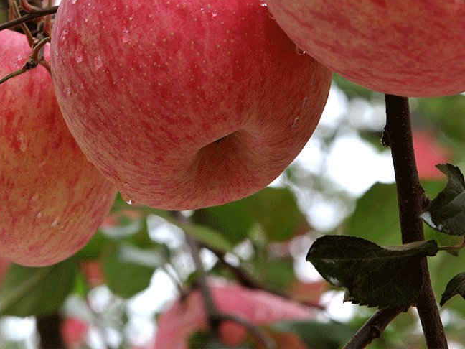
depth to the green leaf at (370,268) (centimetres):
35.2
